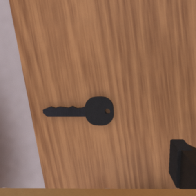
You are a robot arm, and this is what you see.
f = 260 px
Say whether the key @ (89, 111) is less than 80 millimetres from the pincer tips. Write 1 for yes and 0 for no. 1
